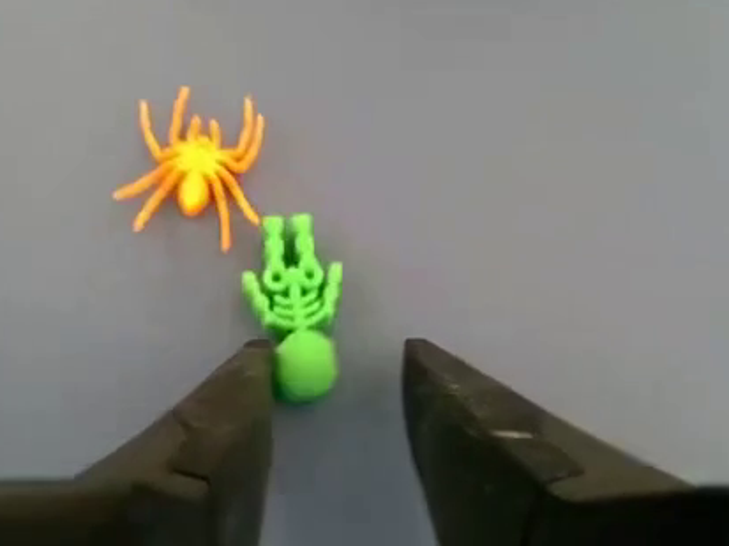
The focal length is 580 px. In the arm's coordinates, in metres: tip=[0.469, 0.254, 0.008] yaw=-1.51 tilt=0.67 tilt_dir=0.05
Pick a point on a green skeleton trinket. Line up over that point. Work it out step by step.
Green skeleton trinket: pixel (295, 303)
Where the gripper would land: (340, 369)
Error right in the image ≈ -0.008 m
Error up in the image ≈ 0.012 m
Image right, in the arm's axes = (cos(yaw), sin(yaw)) = (cos(-1.51), sin(-1.51)) = (0.061, -0.998)
Image up, in the arm's axes = (-sin(yaw), cos(yaw)) = (0.998, 0.061)
Move = error right · image right + error up · image up = -0.008 · (0.061, -0.998) + 0.012 · (0.998, 0.061) = (0.011, 0.009) m
Goal = tip + move = (0.469, 0.254) + (0.011, 0.009) = (0.480, 0.263) m
Length of the move = √(0.011² + 0.009²) = 0.014 m
Lined up already (within 0.02 m)? 0.014 < 0.02, so yes
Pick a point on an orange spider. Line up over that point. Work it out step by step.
Orange spider: pixel (193, 166)
Where the gripper would land: (340, 369)
Error right in the image ≈ -0.030 m
Error up in the image ≈ 0.042 m
Image right, in the arm's axes = (cos(yaw), sin(yaw)) = (cos(-1.51), sin(-1.51)) = (0.061, -0.998)
Image up, in the arm's axes = (-sin(yaw), cos(yaw)) = (0.998, 0.061)
Move = error right · image right + error up · image up = -0.030 · (0.061, -0.998) + 0.042 · (0.998, 0.061) = (0.040, 0.033) m
Goal = tip + move = (0.469, 0.254) + (0.040, 0.033) = (0.509, 0.287) m
Length of the move = √(0.040² + 0.033²) = 0.052 m
Lined up already (within 0.02 m)? 0.052 ≥ 0.02, so no
